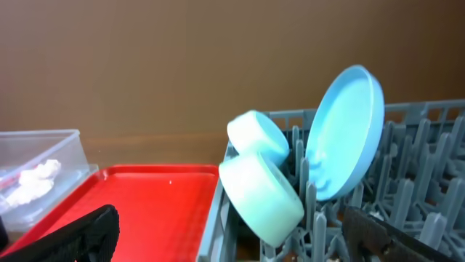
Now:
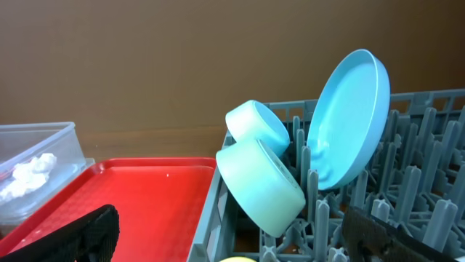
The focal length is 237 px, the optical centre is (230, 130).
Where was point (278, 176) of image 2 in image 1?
[278, 189]
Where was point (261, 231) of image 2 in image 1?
[262, 241]
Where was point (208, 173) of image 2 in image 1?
[211, 180]
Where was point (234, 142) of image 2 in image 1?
[236, 153]
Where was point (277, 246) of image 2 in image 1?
[276, 255]
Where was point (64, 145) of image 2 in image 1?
[68, 152]
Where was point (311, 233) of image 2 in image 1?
[309, 241]
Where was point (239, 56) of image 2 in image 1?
[240, 65]
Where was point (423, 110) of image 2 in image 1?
[418, 121]
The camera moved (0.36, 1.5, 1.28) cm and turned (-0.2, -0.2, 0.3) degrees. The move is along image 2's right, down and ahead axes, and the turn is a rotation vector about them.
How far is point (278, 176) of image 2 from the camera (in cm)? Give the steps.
Match in image 1: (278, 189)
Lens distortion: small
Corrected for the turn = (278, 189) rotated by (0.2, 0.2, -0.3) degrees = (279, 188)
Parallax in y = 188 − 176 = 12 px
Pixels from centre = 188 − 130 = 58 px
Depth = (focal length × move down − pixels from centre × move ahead) ÷ parallax = (237 × 1.5 − 58 × 1.28) ÷ 12 = (355.5 − 74.24) ÷ 12 = 281.26 ÷ 12 = 23.4 cm
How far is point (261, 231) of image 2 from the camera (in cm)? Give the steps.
Match in image 1: (262, 241)
Lens distortion: small
Corrected for the turn = (262, 241) rotated by (0.2, 0.2, -0.3) degrees = (263, 240)
Parallax in y = 240 − 231 = 9 px, too small to triangulate
Estimated depth ≈ 28.2 cm
